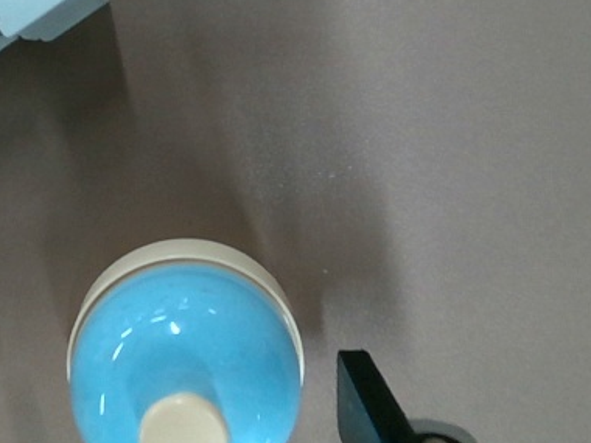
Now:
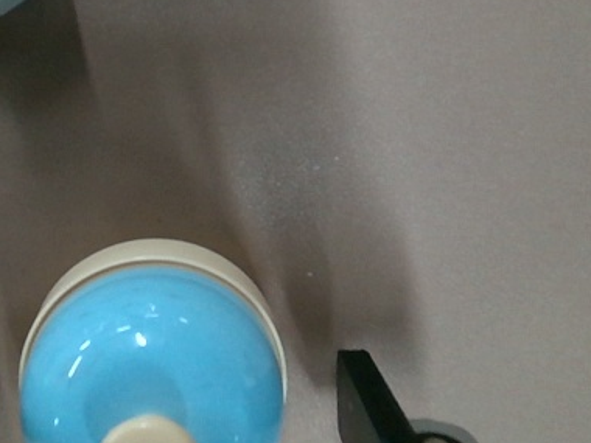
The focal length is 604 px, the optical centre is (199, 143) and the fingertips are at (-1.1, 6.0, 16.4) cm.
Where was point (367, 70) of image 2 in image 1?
[366, 66]
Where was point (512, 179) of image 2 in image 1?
[509, 184]
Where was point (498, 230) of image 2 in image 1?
[496, 232]
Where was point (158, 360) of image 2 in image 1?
[190, 345]
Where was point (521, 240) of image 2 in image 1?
[518, 241]
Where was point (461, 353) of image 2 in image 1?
[462, 343]
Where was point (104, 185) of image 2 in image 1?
[141, 191]
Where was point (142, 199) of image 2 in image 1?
[174, 203]
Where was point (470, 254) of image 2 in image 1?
[470, 253]
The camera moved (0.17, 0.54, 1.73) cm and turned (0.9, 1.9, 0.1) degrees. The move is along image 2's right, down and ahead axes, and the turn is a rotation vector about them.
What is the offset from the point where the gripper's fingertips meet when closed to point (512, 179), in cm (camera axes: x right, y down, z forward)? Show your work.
Match in image 1: (509, 184)
Lens distortion: small
Corrected for the turn = (509, 184) rotated by (-0.9, -1.9, -0.1) degrees = (485, 192)
Disparity in x = 485 - 512 = -27 px
Pixels from centre = 485 - 199 = 286 px
Depth = (focal length * move right - pixels from centre * move ahead) / disparity = (604 * 0.17 - 286 * 1.73) / (-27) = (102.68 - 494.78) / (-27) = -392.1 / (-27) = 14.5 cm
Right of the camera = (x - centre x) * depth / focal length = (512 - 199) * 14.5 / 604 = 7.5 cm
Down from the camera = (y - centre y) * depth / focal length = (179 - 143) * 14.5 / 604 = 0.9 cm
From the fingertips = (right, down, depth) - fingertips = (7.5, 0.9, 14.5) - (-1.1, 6.0, 16.4) = (8.6, -5.1, -1.9) cm
Between the fingers? no
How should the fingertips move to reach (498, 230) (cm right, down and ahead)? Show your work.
Match in image 1: (496, 232)
Lens distortion: small
Corrected for the turn = (496, 232) rotated by (-0.9, -1.9, -0.1) degrees = (472, 240)
Disparity in x = 472 - 498 = -26 px
Pixels from centre = 472 - 199 = 273 px
Depth = (focal length * move right - pixels from centre * move ahead) / disparity = (604 * 0.17 - 273 * 1.73) / (-26) = (102.68 - 472.29) / (-26) = -369.61 / (-26) = 14.2 cm
Right of the camera = (x - centre x) * depth / focal length = (498 - 199) * 14.2 / 604 = 7.0 cm
Down from the camera = (y - centre y) * depth / focal length = (230 - 143) * 14.2 / 604 = 2.0 cm
From the fingertips = (right, down, depth) - fingertips = (7.0, 2.0, 14.2) - (-1.1, 6.0, 16.4) = (8.1, -4.0, -2.2) cm
Between the fingers? no
